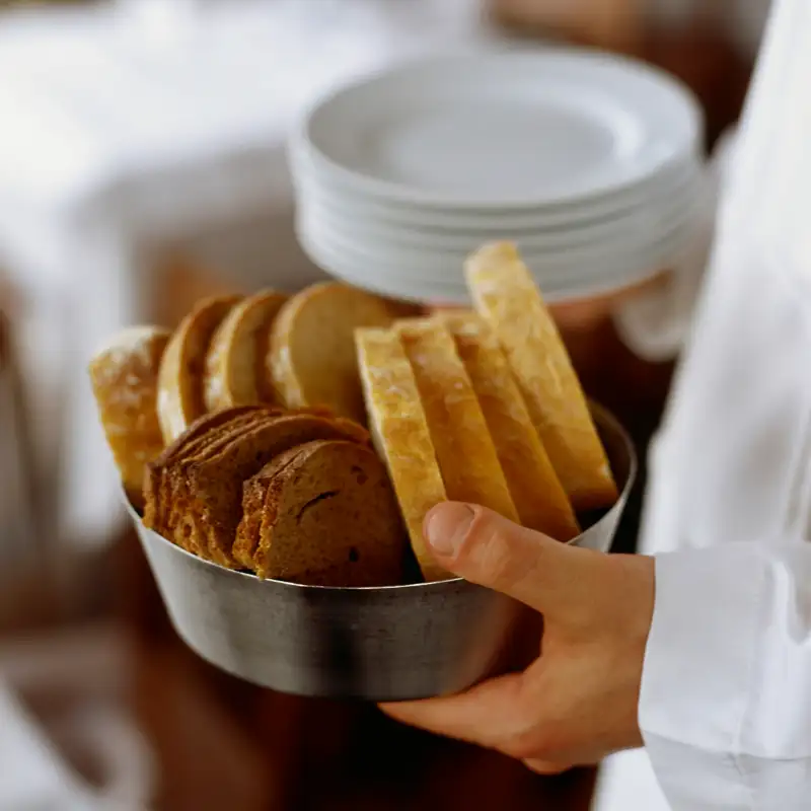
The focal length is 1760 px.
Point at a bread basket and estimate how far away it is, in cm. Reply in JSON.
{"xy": [355, 618], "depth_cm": 75.8}
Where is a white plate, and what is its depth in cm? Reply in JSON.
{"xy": [503, 219], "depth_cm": 103.9}
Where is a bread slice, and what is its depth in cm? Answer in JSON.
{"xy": [542, 372], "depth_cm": 81.2}
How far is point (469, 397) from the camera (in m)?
0.801
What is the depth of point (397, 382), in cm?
79.5
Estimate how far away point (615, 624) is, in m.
0.830
